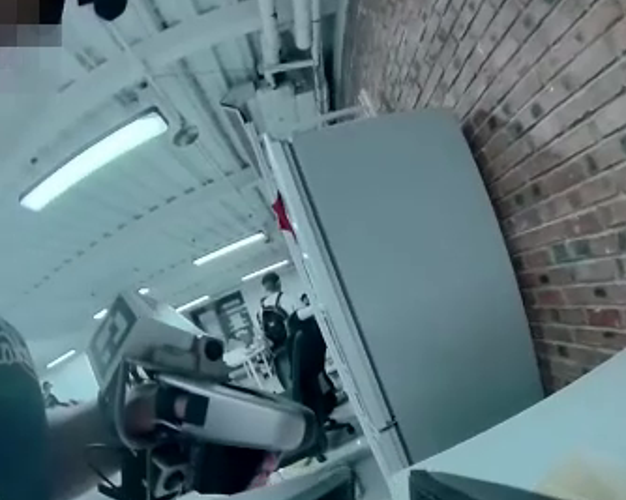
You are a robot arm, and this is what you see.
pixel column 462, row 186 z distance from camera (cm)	73.6
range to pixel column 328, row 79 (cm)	209.5
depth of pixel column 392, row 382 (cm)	64.0
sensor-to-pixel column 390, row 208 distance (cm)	72.8
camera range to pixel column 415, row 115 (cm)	78.4
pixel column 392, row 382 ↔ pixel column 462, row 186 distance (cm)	57.5
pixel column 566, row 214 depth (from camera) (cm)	52.1
